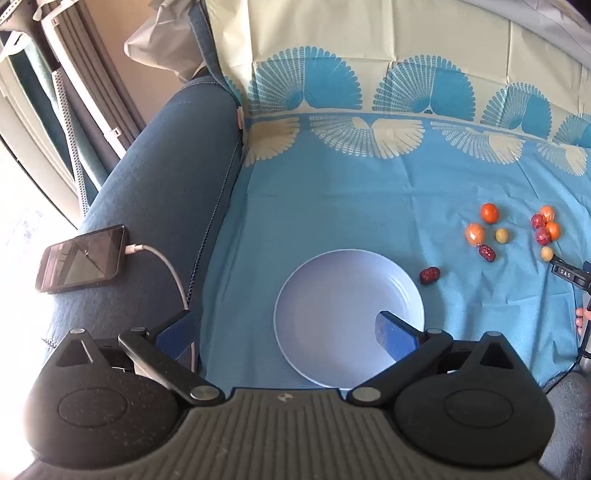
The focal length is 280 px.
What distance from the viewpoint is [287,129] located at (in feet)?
1.972

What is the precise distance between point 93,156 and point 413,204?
0.845 m

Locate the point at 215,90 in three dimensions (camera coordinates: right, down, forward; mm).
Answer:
(-161, -351, 533)

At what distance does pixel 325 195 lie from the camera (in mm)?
485

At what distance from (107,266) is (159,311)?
8.2 cm

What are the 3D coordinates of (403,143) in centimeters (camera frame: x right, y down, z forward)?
(25.2, -22.2, 52.9)

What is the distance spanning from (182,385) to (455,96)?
72.1cm

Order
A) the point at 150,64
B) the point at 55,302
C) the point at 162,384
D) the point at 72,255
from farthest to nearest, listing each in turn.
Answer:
the point at 150,64, the point at 72,255, the point at 55,302, the point at 162,384

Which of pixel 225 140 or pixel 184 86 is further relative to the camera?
pixel 184 86

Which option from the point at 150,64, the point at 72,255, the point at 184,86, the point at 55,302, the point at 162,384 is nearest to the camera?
the point at 162,384

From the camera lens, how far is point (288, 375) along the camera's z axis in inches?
12.63

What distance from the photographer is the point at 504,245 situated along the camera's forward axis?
0.361 m

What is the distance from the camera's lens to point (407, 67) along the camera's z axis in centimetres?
47.2

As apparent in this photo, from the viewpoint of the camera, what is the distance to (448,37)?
1.287 ft

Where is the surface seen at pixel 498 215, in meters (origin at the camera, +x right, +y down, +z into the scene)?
(0.375, -0.055, 0.380)

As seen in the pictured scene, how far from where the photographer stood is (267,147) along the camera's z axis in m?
0.594

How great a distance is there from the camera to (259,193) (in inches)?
19.80

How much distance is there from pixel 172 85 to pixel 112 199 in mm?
651

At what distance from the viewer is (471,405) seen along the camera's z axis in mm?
47

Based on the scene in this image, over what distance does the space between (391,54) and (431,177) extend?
286mm

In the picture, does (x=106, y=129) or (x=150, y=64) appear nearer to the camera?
(x=150, y=64)

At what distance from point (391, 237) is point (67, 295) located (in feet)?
1.536

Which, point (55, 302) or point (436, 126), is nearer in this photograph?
point (55, 302)
